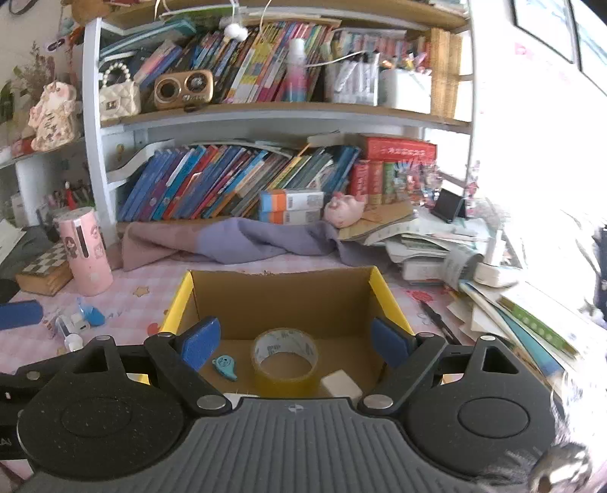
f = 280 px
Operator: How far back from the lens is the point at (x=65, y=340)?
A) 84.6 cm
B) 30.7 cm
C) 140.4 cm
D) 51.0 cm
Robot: B)
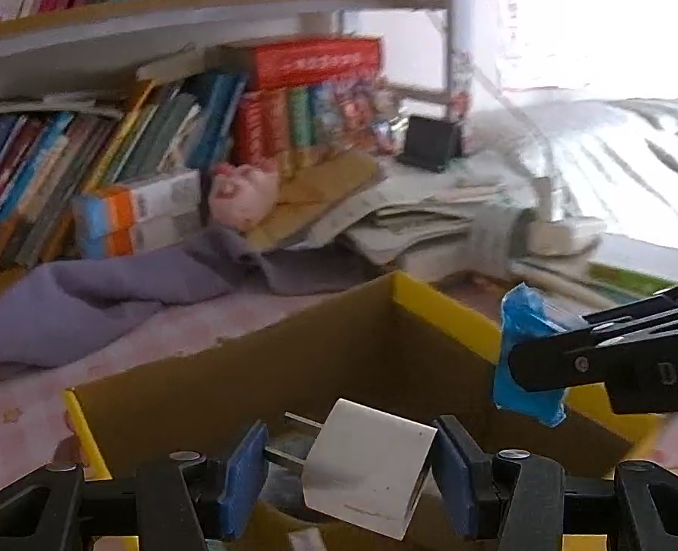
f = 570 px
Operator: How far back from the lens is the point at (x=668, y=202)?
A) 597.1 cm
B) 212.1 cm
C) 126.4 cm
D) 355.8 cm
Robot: C)
